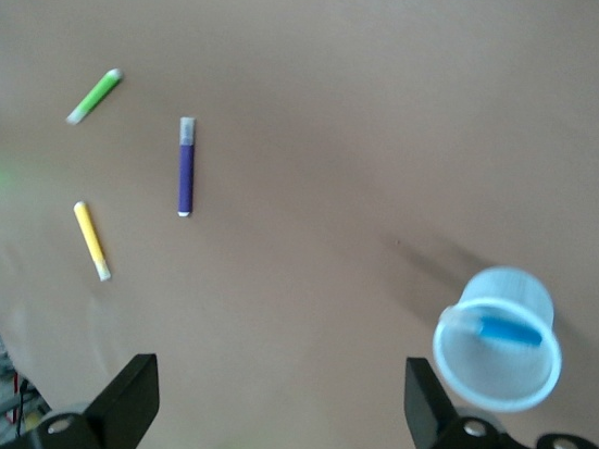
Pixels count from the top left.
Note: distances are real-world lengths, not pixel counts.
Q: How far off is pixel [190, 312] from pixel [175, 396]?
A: 157 mm
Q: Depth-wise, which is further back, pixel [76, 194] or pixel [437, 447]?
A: pixel [76, 194]
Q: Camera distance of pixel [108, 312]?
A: 722 mm
